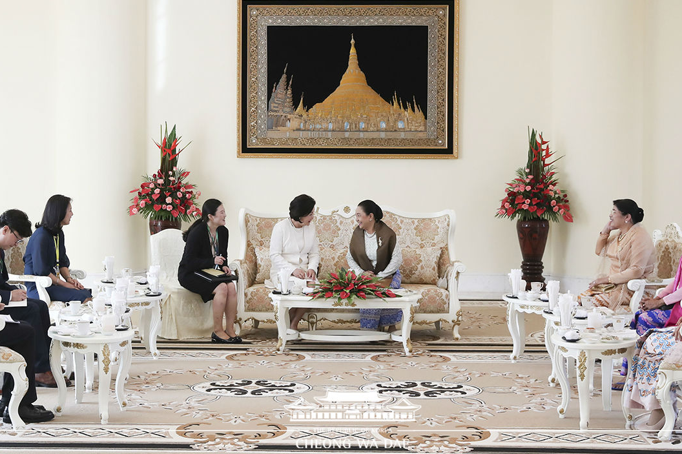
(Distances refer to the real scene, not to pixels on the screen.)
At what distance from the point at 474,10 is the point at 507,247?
3127mm

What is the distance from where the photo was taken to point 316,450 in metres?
4.18

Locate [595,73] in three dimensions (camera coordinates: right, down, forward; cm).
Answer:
(316, -190, 945)

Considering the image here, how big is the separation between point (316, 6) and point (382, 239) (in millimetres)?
4092

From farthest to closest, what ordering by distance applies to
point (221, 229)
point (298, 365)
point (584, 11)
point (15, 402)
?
point (584, 11) > point (221, 229) > point (298, 365) > point (15, 402)

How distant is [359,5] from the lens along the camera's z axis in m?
9.96

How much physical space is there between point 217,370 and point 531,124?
227 inches

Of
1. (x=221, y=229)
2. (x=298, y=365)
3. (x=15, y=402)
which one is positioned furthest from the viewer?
(x=221, y=229)

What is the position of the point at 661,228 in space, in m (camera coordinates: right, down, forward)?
(4.06, 0.02, 9.66)

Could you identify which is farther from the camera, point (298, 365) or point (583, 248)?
point (583, 248)

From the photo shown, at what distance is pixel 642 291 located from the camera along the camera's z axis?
5996 millimetres

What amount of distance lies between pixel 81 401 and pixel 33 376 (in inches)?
21.2

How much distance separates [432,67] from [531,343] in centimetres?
425

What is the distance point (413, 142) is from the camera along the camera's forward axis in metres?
9.98

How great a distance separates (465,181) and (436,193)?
41 centimetres

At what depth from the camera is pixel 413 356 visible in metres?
6.58

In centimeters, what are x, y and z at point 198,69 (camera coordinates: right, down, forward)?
(-188, -208, 1011)

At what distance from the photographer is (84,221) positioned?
383 inches

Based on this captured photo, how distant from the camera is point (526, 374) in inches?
233

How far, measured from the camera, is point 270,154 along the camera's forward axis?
10.1 meters

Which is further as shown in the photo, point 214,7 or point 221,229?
point 214,7

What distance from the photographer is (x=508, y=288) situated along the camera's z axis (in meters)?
10.0

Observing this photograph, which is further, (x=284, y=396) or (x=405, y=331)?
(x=405, y=331)
